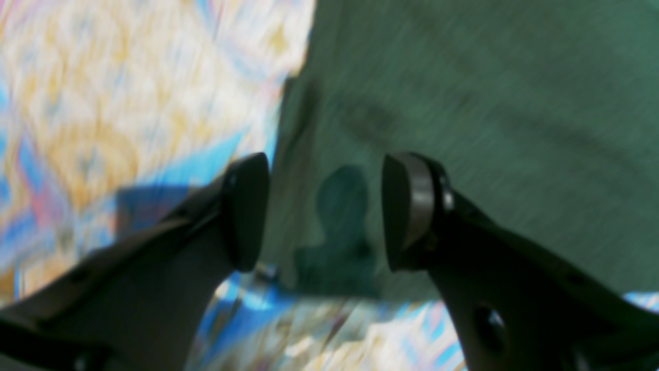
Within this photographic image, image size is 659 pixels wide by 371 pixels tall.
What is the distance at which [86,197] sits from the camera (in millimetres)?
122

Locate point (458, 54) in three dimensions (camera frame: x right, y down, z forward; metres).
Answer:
(0.073, -0.079, 0.164)

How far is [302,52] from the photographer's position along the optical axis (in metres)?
0.146

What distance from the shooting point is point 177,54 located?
0.132 metres

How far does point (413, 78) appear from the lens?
0.508 ft

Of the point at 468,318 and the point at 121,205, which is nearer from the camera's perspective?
the point at 468,318

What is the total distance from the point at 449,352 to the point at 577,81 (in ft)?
0.624

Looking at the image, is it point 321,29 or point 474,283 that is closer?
point 474,283

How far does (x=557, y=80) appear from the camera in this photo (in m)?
0.177

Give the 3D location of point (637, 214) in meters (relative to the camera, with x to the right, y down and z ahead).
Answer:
(0.205, 0.017, 0.185)

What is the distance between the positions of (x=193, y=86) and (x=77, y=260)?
0.306 feet

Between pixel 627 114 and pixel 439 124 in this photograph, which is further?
pixel 627 114

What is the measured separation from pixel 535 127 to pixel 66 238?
24.3 centimetres

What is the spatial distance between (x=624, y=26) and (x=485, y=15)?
0.111 m

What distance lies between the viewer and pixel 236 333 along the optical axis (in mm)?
136

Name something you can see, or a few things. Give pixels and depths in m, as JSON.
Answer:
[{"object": "fabric", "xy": [489, 103], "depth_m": 0.160}]

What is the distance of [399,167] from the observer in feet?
0.300

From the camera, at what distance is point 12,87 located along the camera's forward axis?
11.7 centimetres
